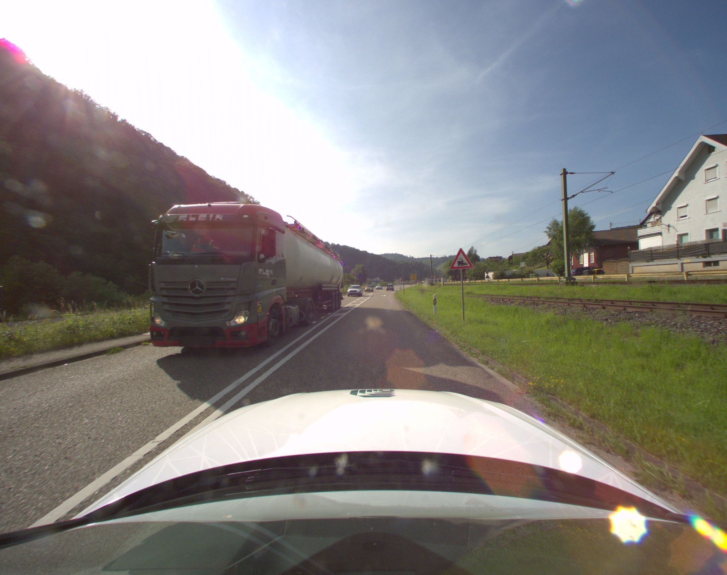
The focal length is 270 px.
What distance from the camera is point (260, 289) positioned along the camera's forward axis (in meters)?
6.69

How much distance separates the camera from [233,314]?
6676mm

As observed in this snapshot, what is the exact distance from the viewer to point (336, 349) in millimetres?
6641

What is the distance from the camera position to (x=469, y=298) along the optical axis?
55.9ft

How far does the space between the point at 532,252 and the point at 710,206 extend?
181 ft

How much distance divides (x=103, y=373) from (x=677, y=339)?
10.3 meters

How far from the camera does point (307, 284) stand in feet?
41.0

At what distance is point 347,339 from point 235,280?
3.29 metres

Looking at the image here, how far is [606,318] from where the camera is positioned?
6895 millimetres

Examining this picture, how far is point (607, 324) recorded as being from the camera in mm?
6404

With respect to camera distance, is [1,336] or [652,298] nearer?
[1,336]

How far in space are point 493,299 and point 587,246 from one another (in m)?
39.8

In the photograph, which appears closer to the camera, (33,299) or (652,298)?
(652,298)

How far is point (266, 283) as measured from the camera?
6.73m

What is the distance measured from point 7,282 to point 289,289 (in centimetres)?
3985

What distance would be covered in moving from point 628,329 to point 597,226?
4759 cm

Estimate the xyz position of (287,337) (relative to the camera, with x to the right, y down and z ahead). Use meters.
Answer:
(-2.39, 1.50, 7.97)

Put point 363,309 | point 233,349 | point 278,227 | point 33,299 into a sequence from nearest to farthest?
point 233,349, point 278,227, point 363,309, point 33,299

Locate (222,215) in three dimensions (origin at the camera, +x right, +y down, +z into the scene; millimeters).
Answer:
(-3784, -1796, 7052)

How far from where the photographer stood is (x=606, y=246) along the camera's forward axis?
42578 millimetres

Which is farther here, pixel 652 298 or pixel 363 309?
pixel 363 309

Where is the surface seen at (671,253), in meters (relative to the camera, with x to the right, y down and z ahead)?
(26.97, -2.87, 24.18)

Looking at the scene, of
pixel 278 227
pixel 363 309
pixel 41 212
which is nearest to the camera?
pixel 278 227
